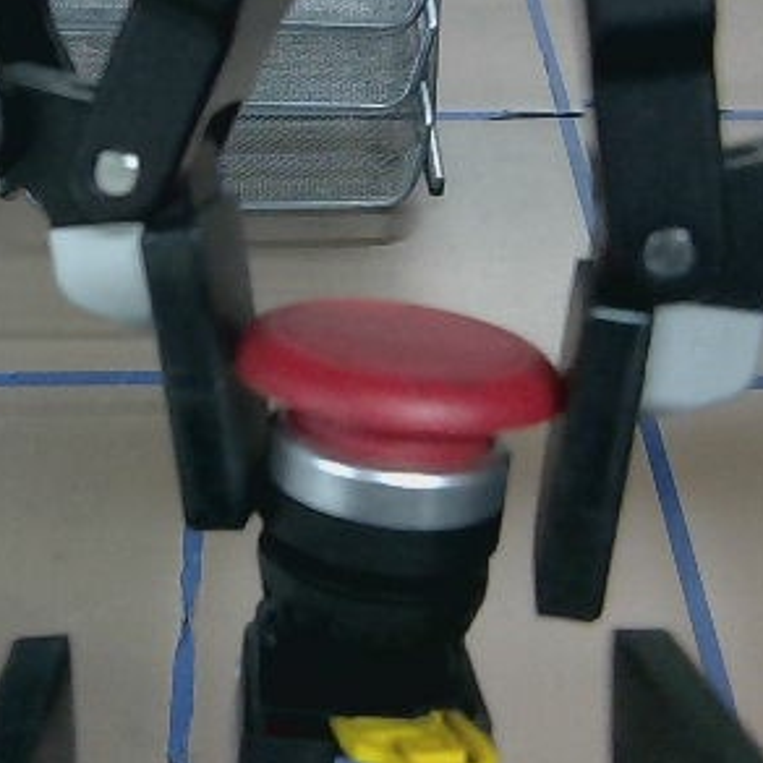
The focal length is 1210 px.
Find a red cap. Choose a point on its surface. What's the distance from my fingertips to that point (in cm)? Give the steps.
Where the fingertips would meet: pixel (336, 684), depth ≈ 16.0 cm
Red cap: pixel (406, 388), depth ≈ 13.9 cm
Ahead = object depth - fingertip depth = 13.9 - 16.0 = -2.1 cm
Right of the fingertips ≈ 0.6 cm
Down from the fingertips ≈ -4.2 cm
Straight-line distance = sqrt(ahead^2 + right^2 + down^2) = sqrt((-2.1)^2 + 0.6^2 + (-4.2)^2) = 4.7 cm
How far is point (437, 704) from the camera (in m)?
0.150
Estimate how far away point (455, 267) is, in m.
0.737
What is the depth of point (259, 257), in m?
0.746
